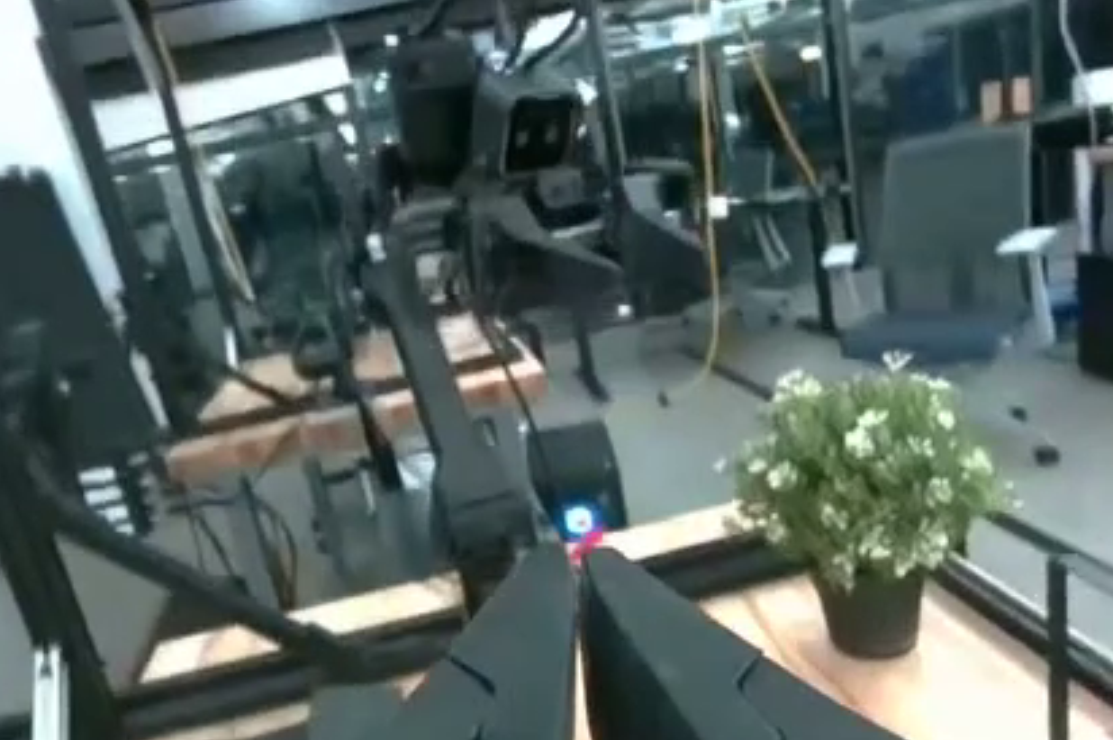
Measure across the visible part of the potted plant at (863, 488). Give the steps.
Actual size ≈ 15.7 cm
Opposite edges: (810, 567), (938, 379)
Apparent size = sqrt((938 - 810)^2 + (567 - 379)^2) = 227 px
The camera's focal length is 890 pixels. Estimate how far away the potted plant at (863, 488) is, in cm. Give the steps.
Distance from the camera = focal length * actual size / apparent size = 890 * 15.7 / 227 = 61.6 cm
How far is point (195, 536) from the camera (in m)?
1.834
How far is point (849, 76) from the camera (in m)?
4.432
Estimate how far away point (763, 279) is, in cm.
483.6
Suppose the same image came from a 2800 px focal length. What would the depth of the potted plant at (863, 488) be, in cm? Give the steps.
Distance from the camera = focal length * actual size / apparent size = 2800 * 15.7 / 227 = 193.7 cm
